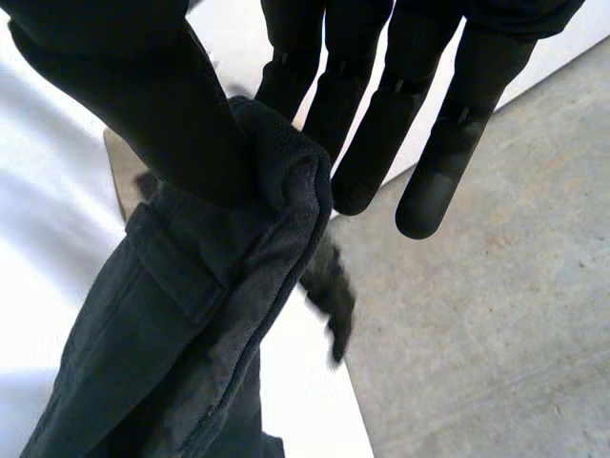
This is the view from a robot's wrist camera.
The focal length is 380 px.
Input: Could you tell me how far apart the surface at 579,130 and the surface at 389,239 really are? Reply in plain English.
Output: Best guess: 45.6 cm.
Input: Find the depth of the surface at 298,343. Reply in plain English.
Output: That's 69.2 cm.
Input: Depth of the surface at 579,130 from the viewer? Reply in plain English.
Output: Estimated at 77.0 cm.
